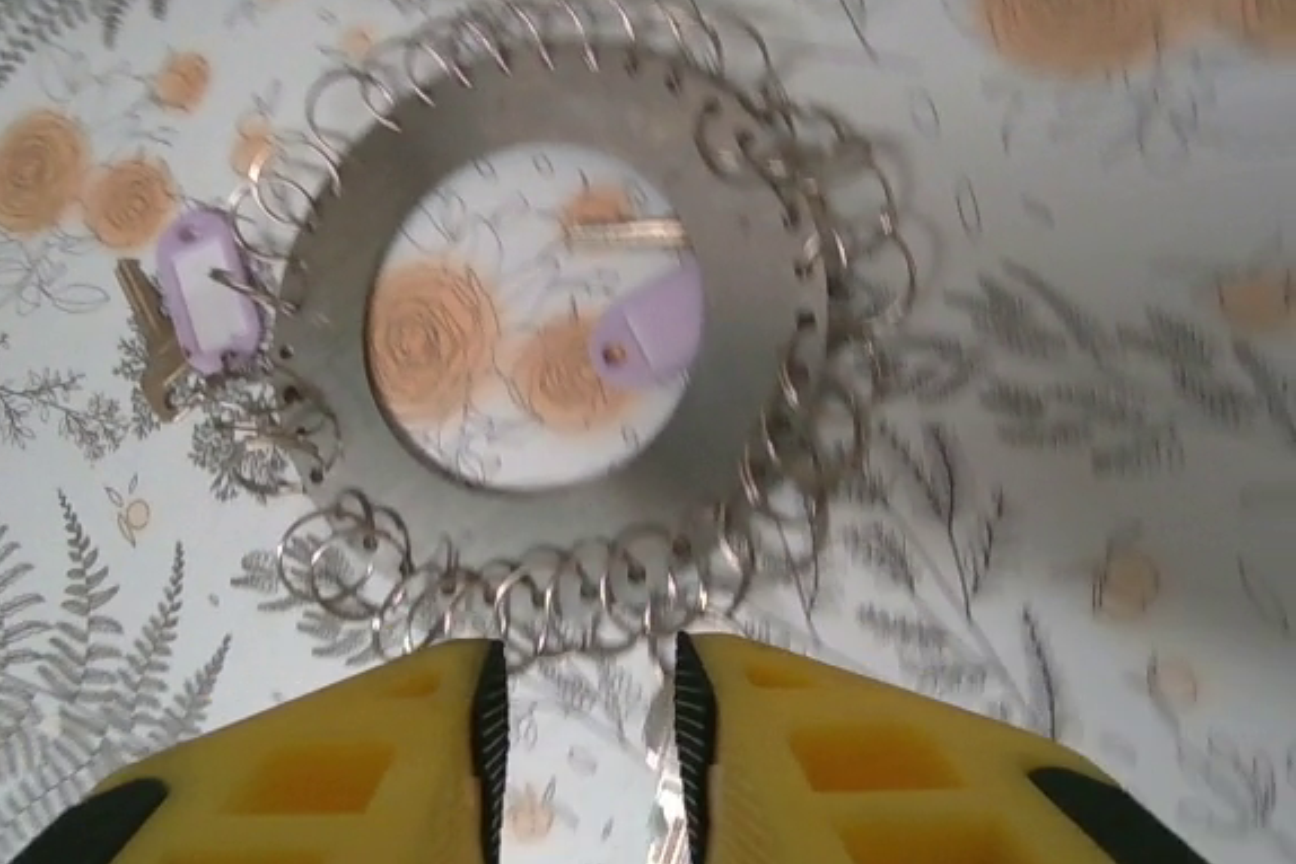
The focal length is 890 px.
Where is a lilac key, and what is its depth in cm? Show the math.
Position in the image: (646, 334)
Edges: (594, 366), (703, 306)
Apparent size = √((703 − 594)² + (366 − 306)²) = 124 px
Physical size ≈ 2.9 cm
Distance from the camera = focal length × physical size / apparent size = 890 × 2.9 / 124 = 20.8 cm
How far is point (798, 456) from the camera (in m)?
0.190
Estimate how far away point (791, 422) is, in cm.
19.2
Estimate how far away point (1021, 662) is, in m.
0.171
